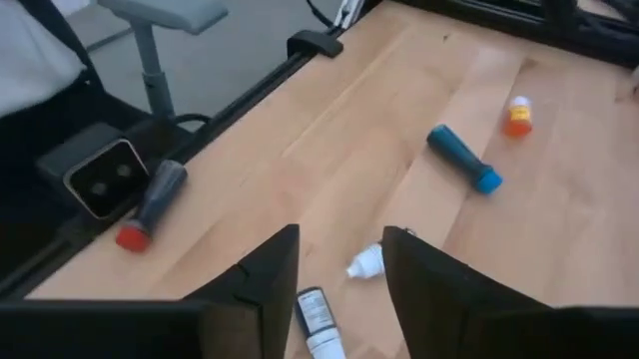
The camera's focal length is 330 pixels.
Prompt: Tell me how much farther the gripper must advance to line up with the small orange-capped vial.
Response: approx. 18.6 cm

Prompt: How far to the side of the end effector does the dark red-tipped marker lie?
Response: 12.0 cm left

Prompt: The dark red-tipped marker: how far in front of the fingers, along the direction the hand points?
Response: approx. 9.7 cm

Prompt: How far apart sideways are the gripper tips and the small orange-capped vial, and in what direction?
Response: 16.3 cm right

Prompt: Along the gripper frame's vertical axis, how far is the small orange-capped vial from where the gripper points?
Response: 1.1 cm up

